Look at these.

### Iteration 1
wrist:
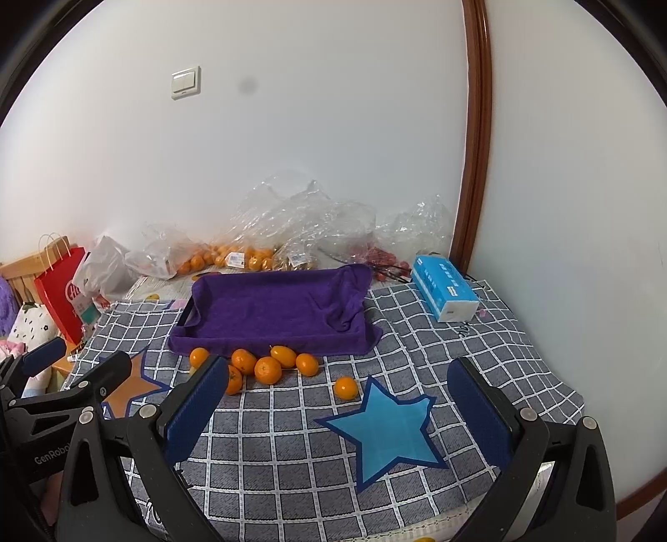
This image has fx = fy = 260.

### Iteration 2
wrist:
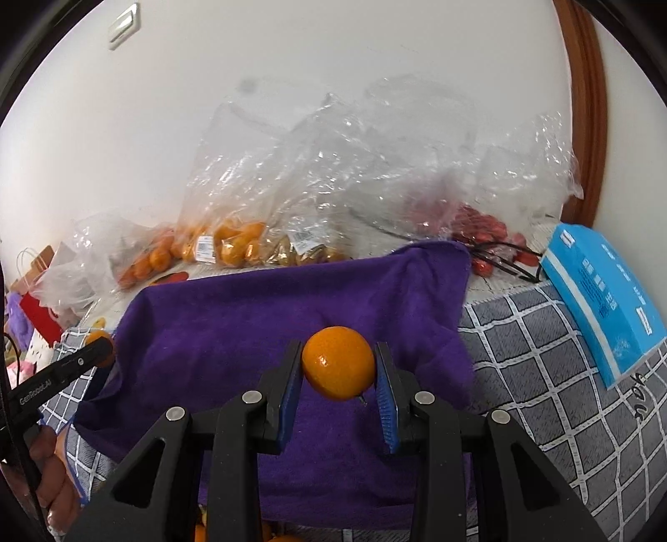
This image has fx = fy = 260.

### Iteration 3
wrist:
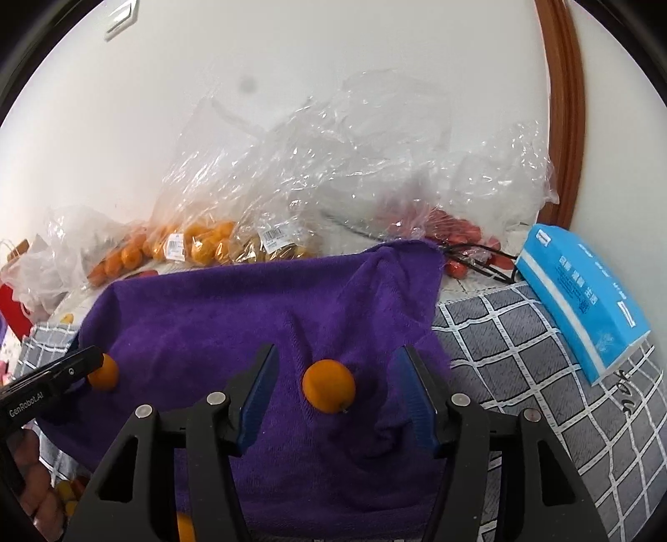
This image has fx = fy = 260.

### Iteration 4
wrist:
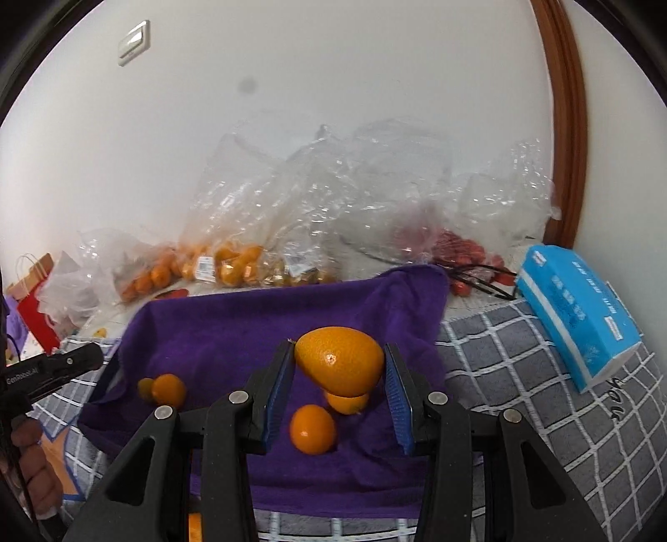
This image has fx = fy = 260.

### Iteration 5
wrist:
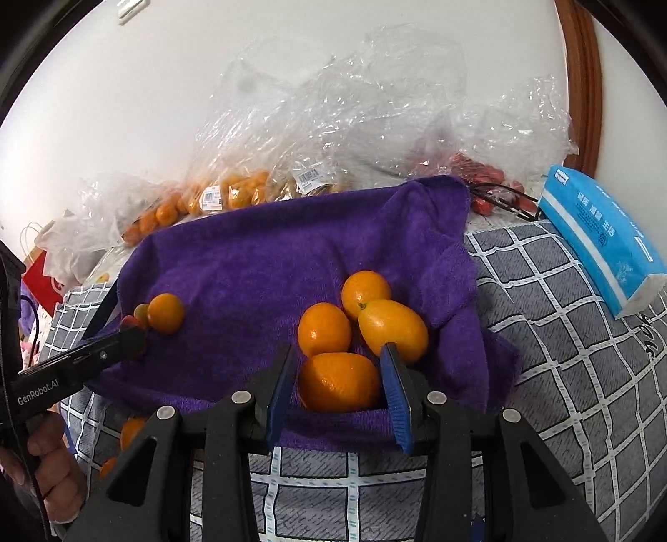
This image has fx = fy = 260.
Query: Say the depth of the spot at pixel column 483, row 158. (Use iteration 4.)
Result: 0.342 metres
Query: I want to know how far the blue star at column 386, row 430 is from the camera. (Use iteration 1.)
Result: 0.287 metres
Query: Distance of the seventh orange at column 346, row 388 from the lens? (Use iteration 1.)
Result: 0.326 metres
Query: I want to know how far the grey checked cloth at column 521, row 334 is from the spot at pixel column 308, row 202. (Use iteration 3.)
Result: 0.235 metres
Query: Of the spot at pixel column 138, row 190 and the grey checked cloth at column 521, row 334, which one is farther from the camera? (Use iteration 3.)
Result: the spot at pixel column 138, row 190
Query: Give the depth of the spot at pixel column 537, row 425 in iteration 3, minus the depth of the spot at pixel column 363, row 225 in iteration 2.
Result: -0.222 metres
